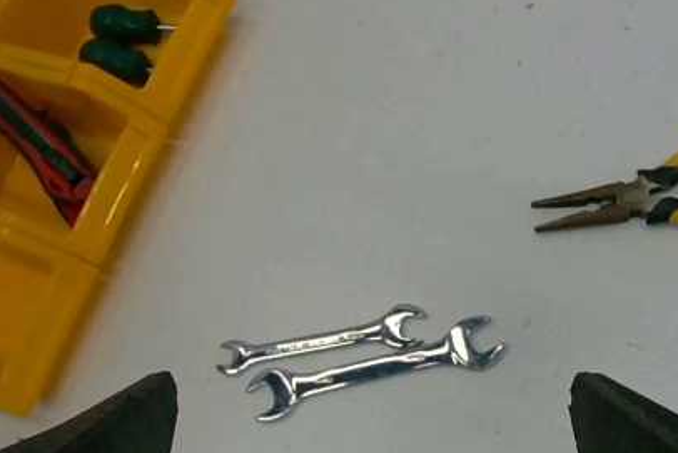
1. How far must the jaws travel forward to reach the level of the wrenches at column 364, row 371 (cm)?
16.0cm from the fingertips.
